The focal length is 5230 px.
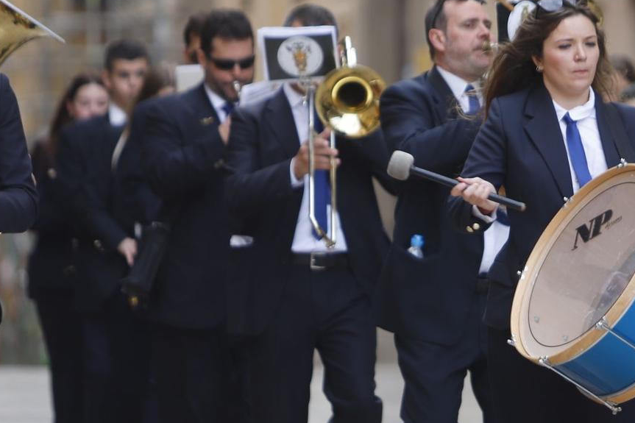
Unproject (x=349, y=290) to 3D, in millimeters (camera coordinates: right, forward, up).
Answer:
(111, 18315, -275)

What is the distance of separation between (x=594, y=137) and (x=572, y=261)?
873mm

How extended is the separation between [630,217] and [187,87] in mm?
8069

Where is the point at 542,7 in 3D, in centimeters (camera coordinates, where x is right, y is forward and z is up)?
(67, 1554, 61)

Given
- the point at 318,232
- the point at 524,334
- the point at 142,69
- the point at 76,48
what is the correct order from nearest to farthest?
the point at 524,334 < the point at 318,232 < the point at 142,69 < the point at 76,48

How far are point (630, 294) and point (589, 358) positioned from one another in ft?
0.88

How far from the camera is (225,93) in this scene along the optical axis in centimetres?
2083

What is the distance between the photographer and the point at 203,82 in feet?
69.5

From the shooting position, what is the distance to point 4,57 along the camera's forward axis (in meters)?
16.4

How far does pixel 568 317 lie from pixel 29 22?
8.18ft

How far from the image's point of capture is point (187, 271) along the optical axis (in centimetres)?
2091

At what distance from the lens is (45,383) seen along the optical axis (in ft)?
119

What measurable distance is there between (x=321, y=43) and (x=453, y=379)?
6.68 ft

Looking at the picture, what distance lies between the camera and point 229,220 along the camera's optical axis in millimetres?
20219

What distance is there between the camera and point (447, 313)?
17.0m

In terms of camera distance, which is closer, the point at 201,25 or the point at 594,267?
the point at 594,267

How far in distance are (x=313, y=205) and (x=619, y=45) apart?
3128 cm

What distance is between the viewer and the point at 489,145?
1545cm

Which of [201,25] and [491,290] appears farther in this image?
[201,25]

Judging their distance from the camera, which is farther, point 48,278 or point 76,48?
point 76,48

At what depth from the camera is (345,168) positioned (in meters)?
18.6

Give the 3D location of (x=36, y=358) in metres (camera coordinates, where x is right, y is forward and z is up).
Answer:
(-2.21, 41.23, -1.16)

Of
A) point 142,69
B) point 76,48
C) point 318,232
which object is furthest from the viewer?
point 76,48
